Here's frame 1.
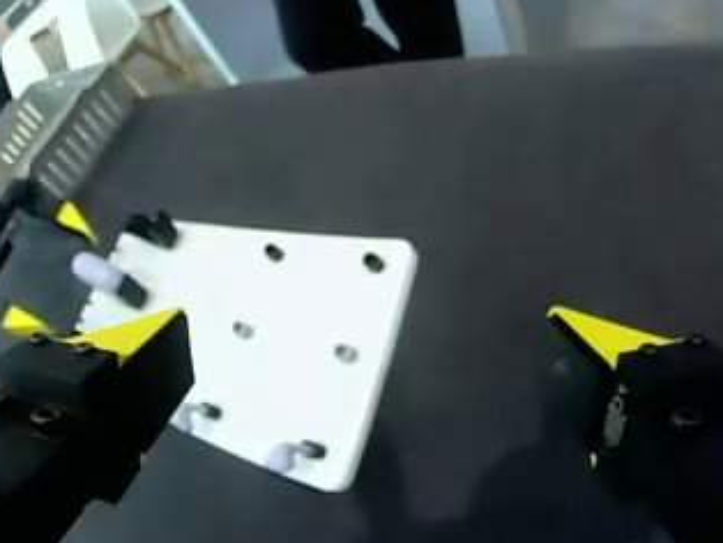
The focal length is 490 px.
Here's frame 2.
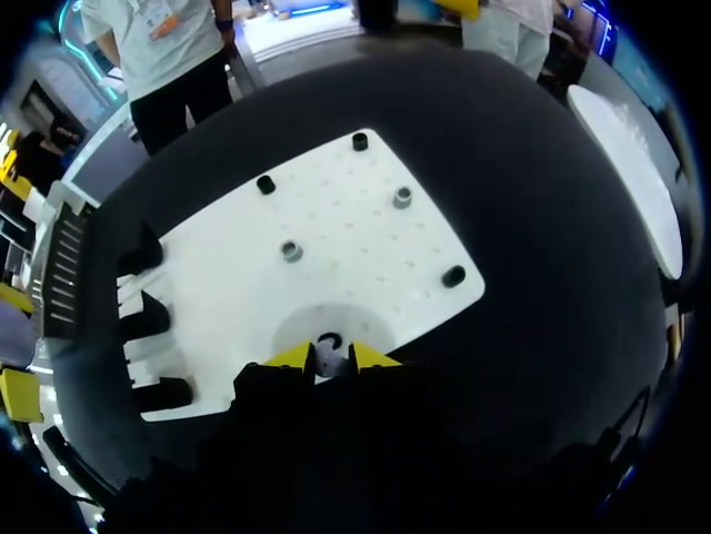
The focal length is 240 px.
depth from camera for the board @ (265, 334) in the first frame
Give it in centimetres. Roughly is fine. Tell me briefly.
Maybe 32 cm.
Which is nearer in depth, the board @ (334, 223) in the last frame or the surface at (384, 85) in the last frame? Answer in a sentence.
The board @ (334, 223) in the last frame is nearer the lens.
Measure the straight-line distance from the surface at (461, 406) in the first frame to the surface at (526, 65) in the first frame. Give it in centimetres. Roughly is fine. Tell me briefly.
Around 26 cm, point to point.
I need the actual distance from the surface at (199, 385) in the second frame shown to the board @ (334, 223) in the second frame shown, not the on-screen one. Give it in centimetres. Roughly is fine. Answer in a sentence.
That's roughly 15 cm.
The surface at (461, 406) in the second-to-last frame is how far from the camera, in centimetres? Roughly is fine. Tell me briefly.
25 cm.
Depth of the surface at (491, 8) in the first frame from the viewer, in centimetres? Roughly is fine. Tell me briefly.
Close to 103 cm.
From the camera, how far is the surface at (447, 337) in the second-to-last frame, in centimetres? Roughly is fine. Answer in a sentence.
Its depth is about 27 cm.
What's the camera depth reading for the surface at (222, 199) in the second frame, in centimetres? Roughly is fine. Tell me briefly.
Looks like 17 cm.
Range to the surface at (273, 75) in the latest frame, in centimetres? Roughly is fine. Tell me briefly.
Around 118 cm.
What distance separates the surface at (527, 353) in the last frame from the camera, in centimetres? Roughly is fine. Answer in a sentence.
It's roughly 11 cm from the lens.
